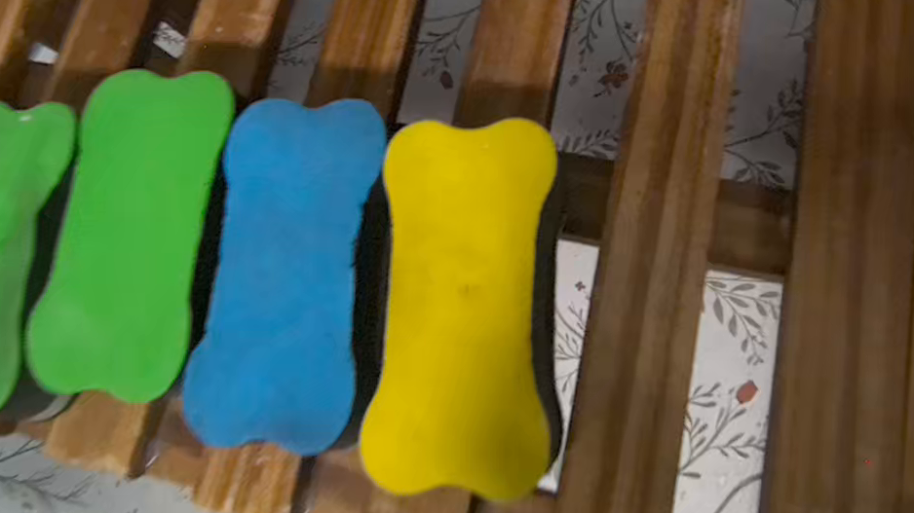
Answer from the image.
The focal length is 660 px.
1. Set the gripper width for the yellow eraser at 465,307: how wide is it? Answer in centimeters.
3.3 centimeters.
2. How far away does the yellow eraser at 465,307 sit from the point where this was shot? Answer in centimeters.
13.2 centimeters.
